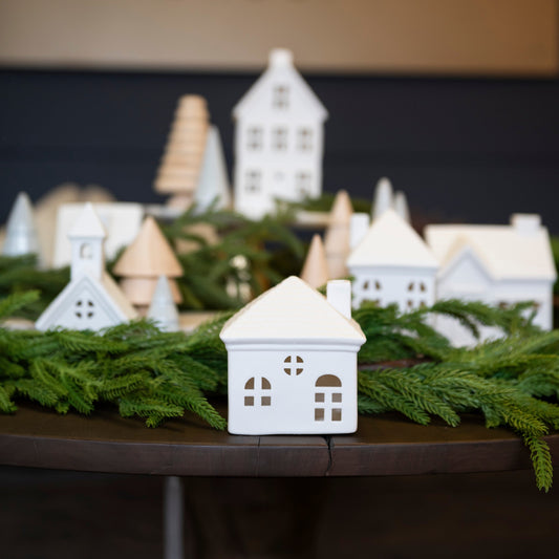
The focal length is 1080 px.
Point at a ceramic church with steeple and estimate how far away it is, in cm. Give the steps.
Position in the image: (87, 284)
Edge pixels: (84, 329), (91, 205)
Span in pixels = √((91 − 84)² + (329 − 205)²) = 124 px
Physical span ≈ 10.6 cm
Depth = focal length × physical span ÷ span in pixels = 1080 × 10.6 ÷ 124 = 92.3 cm
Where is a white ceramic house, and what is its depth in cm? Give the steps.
Position in the image: (277, 140)
Edge pixels: (269, 211), (289, 51)
Span in pixels = √((289 − 269)² + (211 − 51)²) = 161 px
Physical span ≈ 21.3 cm
Depth = focal length × physical span ÷ span in pixels = 1080 × 21.3 ÷ 161 = 142.9 cm
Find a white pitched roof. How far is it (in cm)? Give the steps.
Position in the image: (292, 318)
Edge pixels: (232, 317), (358, 324)
Span in pixels = √((358 − 232)² + (324 − 317)²) = 126 px
Physical span ≈ 8.9 cm
Depth = focal length × physical span ÷ span in pixels = 1080 × 8.9 ÷ 126 = 76.3 cm
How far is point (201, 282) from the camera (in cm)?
113.5
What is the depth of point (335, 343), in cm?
76.7
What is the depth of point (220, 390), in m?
0.823
